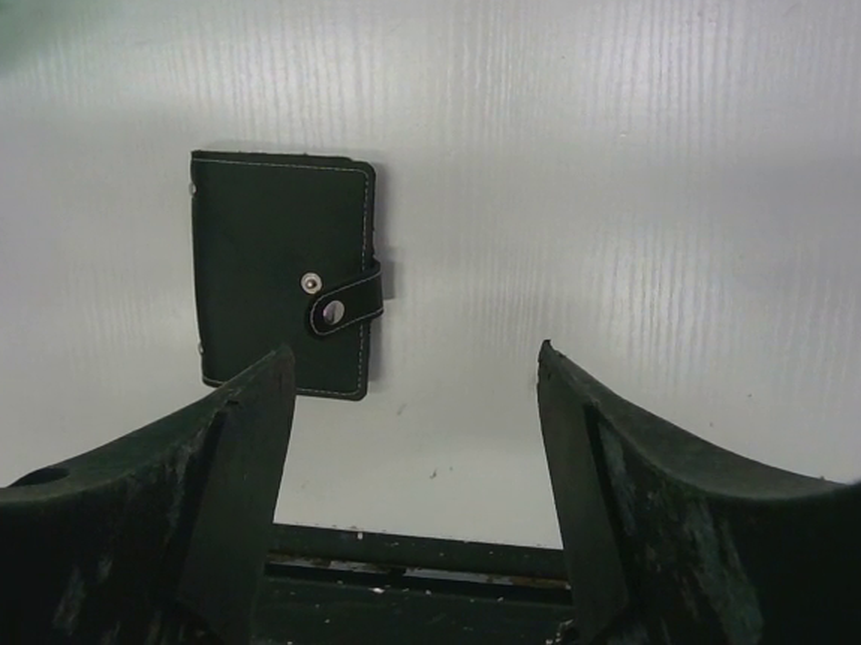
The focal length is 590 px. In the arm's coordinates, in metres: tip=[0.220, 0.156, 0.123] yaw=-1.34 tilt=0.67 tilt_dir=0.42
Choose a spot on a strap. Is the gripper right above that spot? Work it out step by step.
Strap: pixel (349, 304)
Going straight down, the gripper lands at: (460, 281)
Gap right in the picture ≈ -0.043 m
Gap up in the picture ≈ -0.005 m
Picture right, in the arm's axes = (cos(yaw), sin(yaw)) = (cos(-1.34), sin(-1.34)) = (0.229, -0.973)
Picture up, in the arm's axes = (-sin(yaw), cos(yaw)) = (0.973, 0.229)
Move = gap right · picture right + gap up · picture up = -0.043 · (0.229, -0.973) + (-0.005) · (0.973, 0.229) = (-0.015, 0.041) m
Goal = tip + move = (0.220, 0.156) + (-0.015, 0.041) = (0.205, 0.197) m
Distance to move = √((-0.015)² + 0.041²) = 0.044 m
Lined up (within 0.02 m)? 0.044 ≥ 0.02, so no
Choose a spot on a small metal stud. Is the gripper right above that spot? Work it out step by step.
Small metal stud: pixel (309, 282)
Going straight down, the gripper lands at: (460, 281)
Gap right in the picture ≈ -0.063 m
Gap up in the picture ≈ 0.002 m
Picture right, in the arm's axes = (cos(yaw), sin(yaw)) = (cos(-1.34), sin(-1.34)) = (0.229, -0.973)
Picture up, in the arm's axes = (-sin(yaw), cos(yaw)) = (0.973, 0.229)
Move = gap right · picture right + gap up · picture up = -0.063 · (0.229, -0.973) + 0.002 · (0.973, 0.229) = (-0.012, 0.062) m
Goal = tip + move = (0.220, 0.156) + (-0.012, 0.062) = (0.208, 0.218) m
Distance to move = √((-0.012)² + 0.062²) = 0.063 m
Lined up (within 0.02 m)? 0.063 ≥ 0.02, so no
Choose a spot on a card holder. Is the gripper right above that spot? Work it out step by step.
Card holder: pixel (282, 225)
Going straight down, the gripper lands at: (460, 281)
Gap right in the picture ≈ -0.074 m
Gap up in the picture ≈ 0.026 m
Picture right, in the arm's axes = (cos(yaw), sin(yaw)) = (cos(-1.34), sin(-1.34)) = (0.229, -0.973)
Picture up, in the arm's axes = (-sin(yaw), cos(yaw)) = (0.973, 0.229)
Move = gap right · picture right + gap up · picture up = -0.074 · (0.229, -0.973) + 0.026 · (0.973, 0.229) = (0.008, 0.078) m
Goal = tip + move = (0.220, 0.156) + (0.008, 0.078) = (0.228, 0.234) m
Distance to move = √(0.008² + 0.078²) = 0.078 m
Lined up (within 0.02 m)? 0.078 ≥ 0.02, so no
